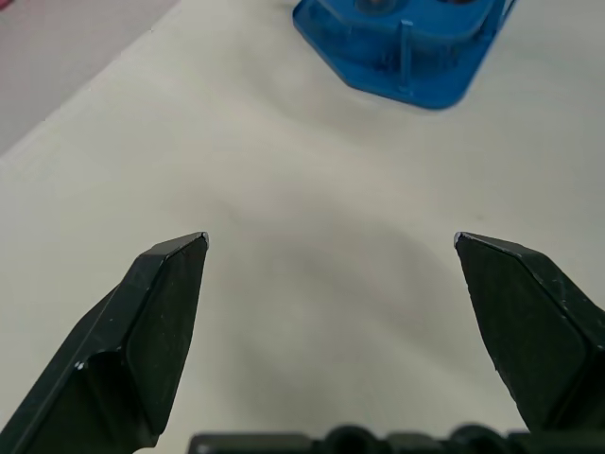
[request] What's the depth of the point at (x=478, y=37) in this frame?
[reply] 19.2 cm
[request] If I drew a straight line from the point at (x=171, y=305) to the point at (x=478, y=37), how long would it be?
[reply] 20.1 cm
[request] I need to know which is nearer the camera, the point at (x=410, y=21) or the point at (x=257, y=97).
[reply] The point at (x=410, y=21)
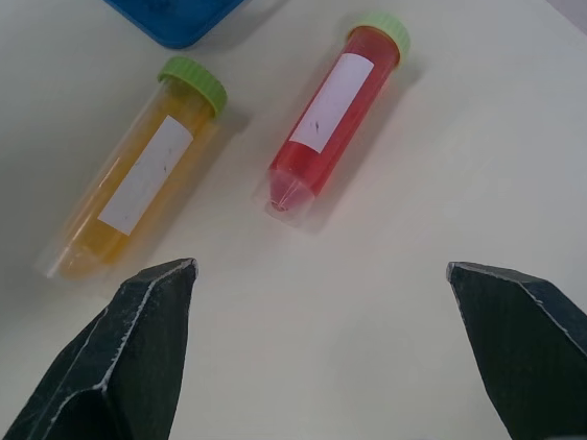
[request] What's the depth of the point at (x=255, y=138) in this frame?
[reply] 22.4 cm
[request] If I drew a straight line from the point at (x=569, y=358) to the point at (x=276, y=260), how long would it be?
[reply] 15.4 cm
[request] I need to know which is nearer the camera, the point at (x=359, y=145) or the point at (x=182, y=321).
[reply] The point at (x=182, y=321)
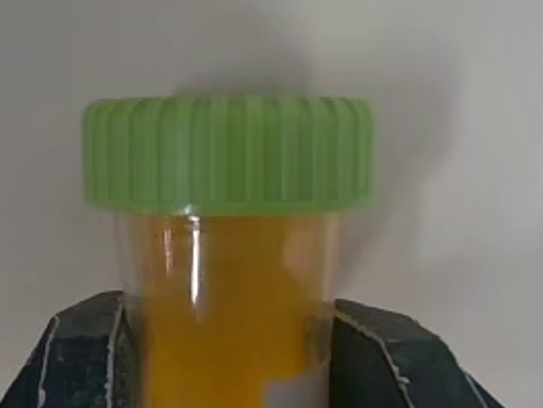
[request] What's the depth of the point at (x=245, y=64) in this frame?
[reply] 11.6 cm
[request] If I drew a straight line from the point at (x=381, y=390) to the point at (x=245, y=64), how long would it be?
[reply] 5.4 cm
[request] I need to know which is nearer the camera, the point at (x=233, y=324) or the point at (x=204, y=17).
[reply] The point at (x=233, y=324)
